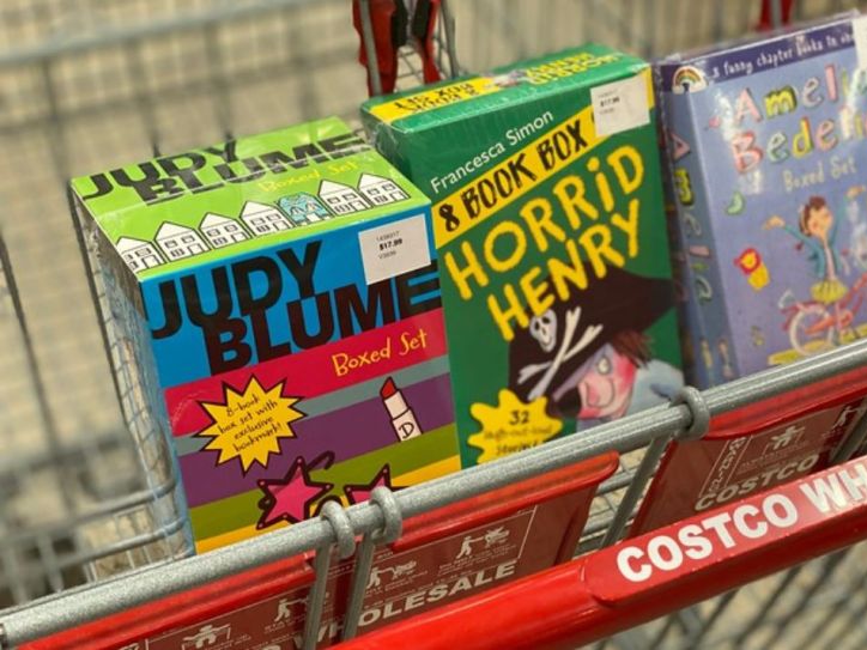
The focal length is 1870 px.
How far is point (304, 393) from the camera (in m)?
0.855
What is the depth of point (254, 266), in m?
0.817
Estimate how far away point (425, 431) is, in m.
0.891
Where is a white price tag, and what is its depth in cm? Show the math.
Position in the image: (394, 248)
Opposite edges: (364, 265), (426, 231)
Size in pixels = sqrt((426 - 364)^2 + (265 - 231)^2) = 71 px
True size: about 3.2 cm
Depth = focal length * true size / size in pixels = 1870 * 3.2 / 71 = 84.3 cm
